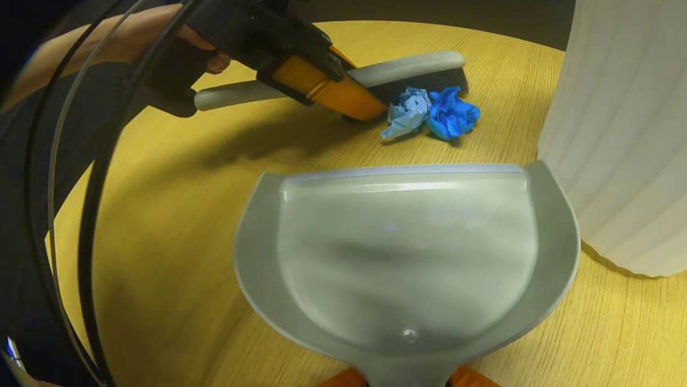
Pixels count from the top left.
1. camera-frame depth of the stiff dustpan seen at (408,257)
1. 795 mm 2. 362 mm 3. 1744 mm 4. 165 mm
4.
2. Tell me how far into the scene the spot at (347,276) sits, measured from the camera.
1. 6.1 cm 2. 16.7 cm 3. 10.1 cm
2.
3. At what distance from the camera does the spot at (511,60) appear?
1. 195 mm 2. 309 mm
2.
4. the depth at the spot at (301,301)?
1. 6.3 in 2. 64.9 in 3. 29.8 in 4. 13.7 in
1.
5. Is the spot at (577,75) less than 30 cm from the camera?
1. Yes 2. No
1.
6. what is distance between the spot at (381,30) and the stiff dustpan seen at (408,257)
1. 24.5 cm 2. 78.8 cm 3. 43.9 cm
3.
